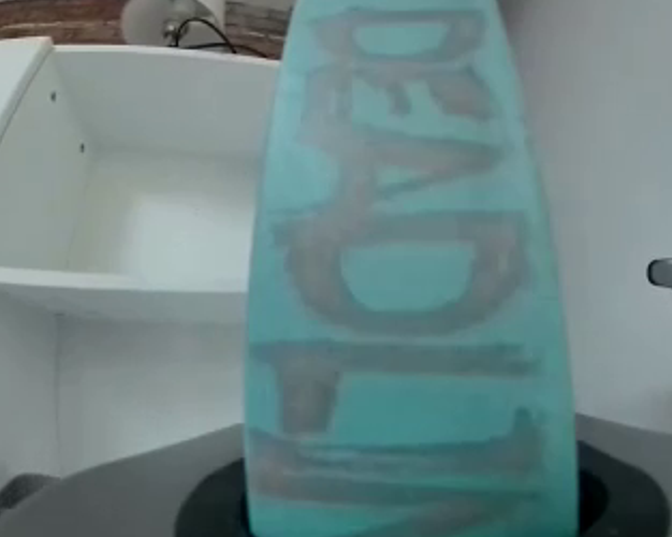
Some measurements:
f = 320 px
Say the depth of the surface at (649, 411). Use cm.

around 42.4 cm

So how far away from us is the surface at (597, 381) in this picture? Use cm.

around 54.7 cm

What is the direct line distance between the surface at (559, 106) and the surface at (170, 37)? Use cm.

around 91.5 cm

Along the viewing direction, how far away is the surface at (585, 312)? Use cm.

around 59.0 cm

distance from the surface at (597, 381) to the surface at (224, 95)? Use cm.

around 90.7 cm

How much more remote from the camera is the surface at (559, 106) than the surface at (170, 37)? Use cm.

around 9.1 cm

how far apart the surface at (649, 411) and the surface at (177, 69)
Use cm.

around 100.5 cm

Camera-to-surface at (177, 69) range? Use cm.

around 40.4 cm

